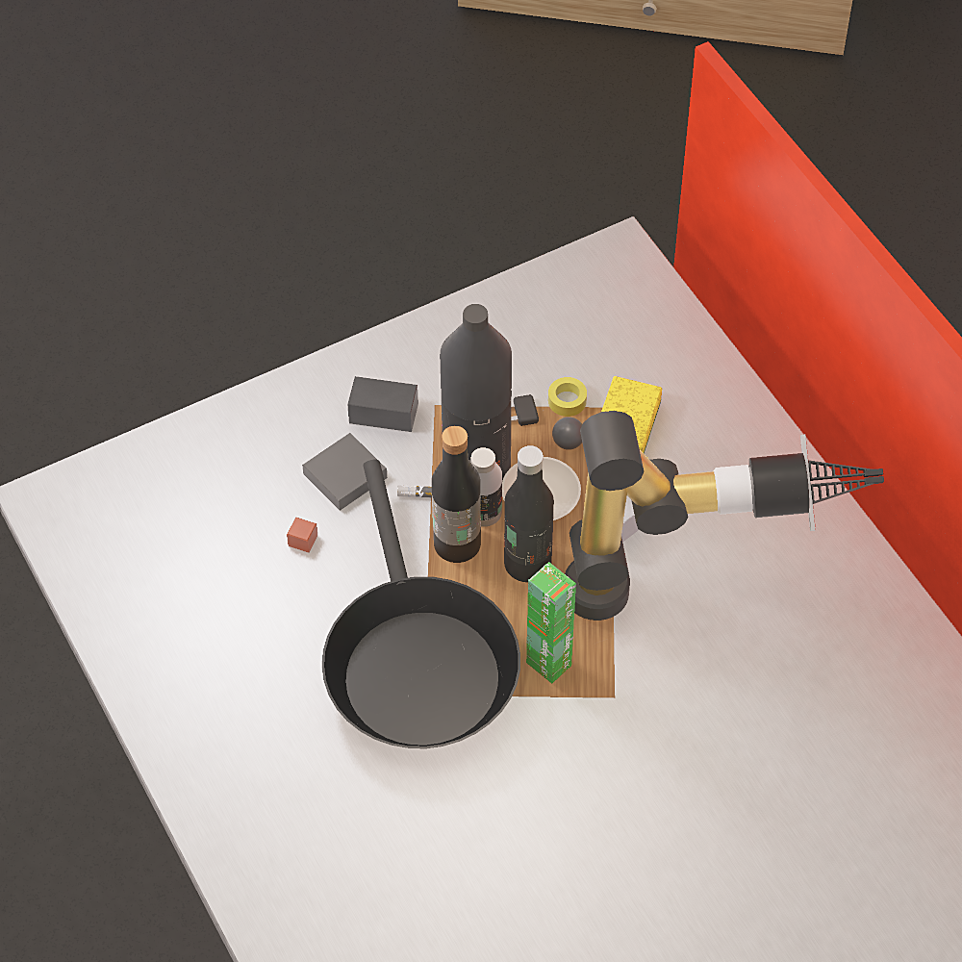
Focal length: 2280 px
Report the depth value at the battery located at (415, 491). 292 cm
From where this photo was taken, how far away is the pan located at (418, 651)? 280 cm
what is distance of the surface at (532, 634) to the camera 273 cm
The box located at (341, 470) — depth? 293 cm
